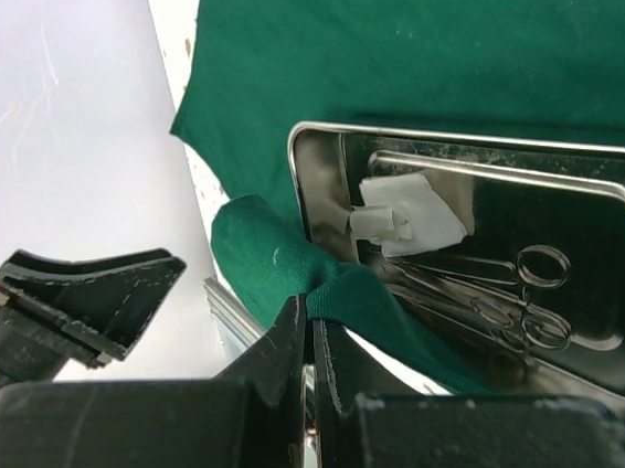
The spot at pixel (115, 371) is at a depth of 0.739 m.
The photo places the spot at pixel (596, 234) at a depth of 0.207 m.
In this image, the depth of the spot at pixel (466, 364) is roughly 0.308 m.
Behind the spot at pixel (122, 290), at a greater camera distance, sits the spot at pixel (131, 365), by 0.441 m.
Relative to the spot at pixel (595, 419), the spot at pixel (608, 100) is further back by 0.149 m.
